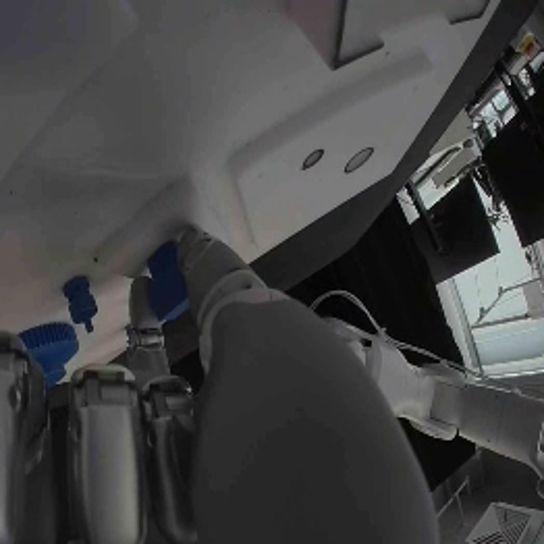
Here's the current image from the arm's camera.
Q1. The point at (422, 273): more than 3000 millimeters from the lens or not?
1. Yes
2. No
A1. 2

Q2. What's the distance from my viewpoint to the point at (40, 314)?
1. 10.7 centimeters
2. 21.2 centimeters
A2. 1

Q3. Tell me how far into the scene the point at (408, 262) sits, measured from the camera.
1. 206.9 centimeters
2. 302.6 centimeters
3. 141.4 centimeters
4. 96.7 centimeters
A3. 3

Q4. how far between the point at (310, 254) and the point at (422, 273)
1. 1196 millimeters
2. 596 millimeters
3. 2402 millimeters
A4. 1

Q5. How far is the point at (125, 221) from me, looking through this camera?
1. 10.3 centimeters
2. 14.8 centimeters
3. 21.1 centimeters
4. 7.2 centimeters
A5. 1

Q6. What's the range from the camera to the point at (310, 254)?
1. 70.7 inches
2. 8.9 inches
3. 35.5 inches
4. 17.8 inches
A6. 4

